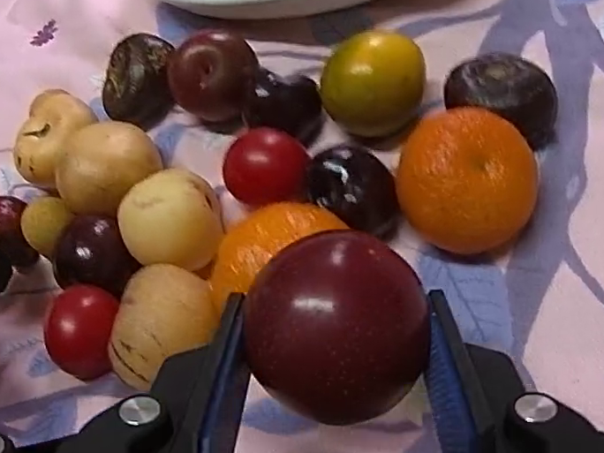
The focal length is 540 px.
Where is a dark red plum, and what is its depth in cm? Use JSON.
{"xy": [335, 327], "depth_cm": 10.0}
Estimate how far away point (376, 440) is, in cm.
13.5
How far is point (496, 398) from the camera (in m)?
0.081
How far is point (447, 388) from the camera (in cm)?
9.2
